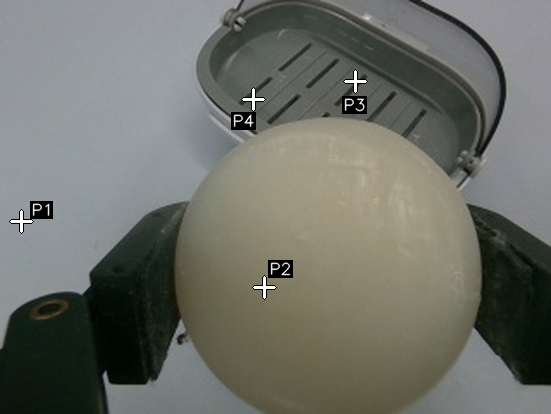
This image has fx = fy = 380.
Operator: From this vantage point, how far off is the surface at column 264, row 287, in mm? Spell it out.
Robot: Seventy-five millimetres
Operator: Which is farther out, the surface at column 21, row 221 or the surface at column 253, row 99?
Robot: The surface at column 21, row 221
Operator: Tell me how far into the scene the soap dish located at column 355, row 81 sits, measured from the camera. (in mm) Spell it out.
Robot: One hundred seventy-seven millimetres
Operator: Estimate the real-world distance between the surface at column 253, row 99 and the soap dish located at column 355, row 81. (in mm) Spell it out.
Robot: Forty-nine millimetres
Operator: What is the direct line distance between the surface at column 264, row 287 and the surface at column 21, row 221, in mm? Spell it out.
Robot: One hundred ninety-nine millimetres
